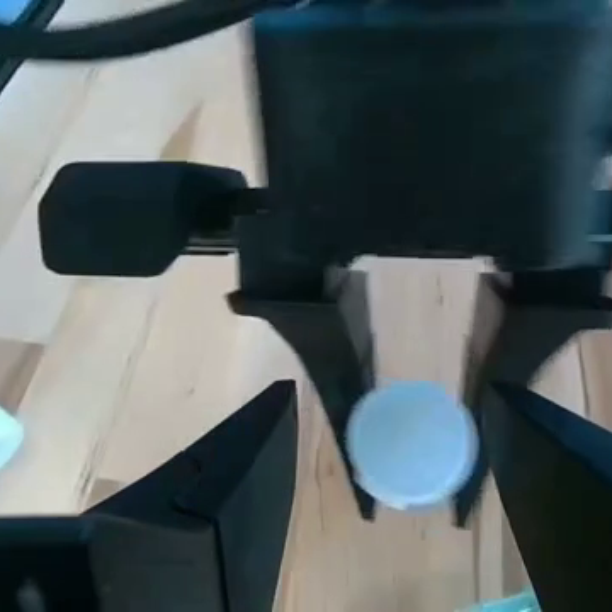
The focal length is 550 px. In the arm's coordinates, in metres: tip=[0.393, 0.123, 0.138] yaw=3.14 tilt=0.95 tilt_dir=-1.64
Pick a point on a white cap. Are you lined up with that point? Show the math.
White cap: at (410, 424)
Spot straight below the gripper: (382, 445)
Offset right in the picture: about 0.006 m
Offset up in the picture: about 0.005 m
Picture right, in the arm's axes = (cos(yaw), sin(yaw)) = (cos(3.14), sin(3.14)) = (-1.000, 0.002)
Picture up, in the arm's axes = (-sin(yaw), cos(yaw)) = (-0.002, -1.000)
Move = offset right * picture right + offset up * picture up = 0.006 * (-1.000, 0.002) + 0.005 * (-0.002, -1.000) = (-0.006, -0.005) m
Goal = tip + move = (0.393, 0.123) + (-0.006, -0.005) = (0.387, 0.118) m
Distance to move = sqrt((-0.006)^2 + (-0.005)^2) = 0.008 m
Lined up (within 0.02 m)? 0.008 < 0.02, so yes
